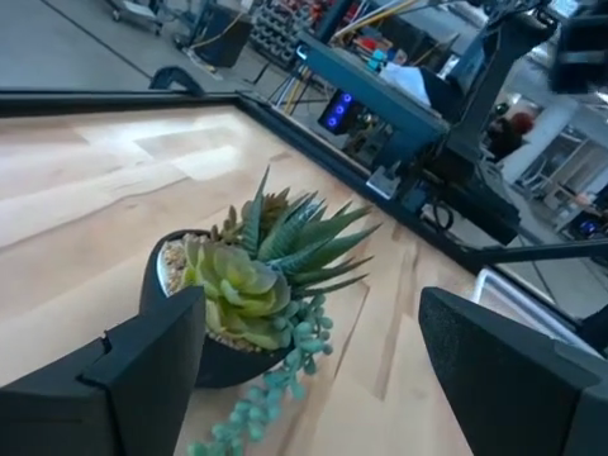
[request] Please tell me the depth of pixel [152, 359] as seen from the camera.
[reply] 70 mm
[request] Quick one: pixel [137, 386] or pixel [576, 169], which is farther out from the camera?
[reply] pixel [576, 169]
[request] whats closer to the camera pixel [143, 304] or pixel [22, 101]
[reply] pixel [143, 304]
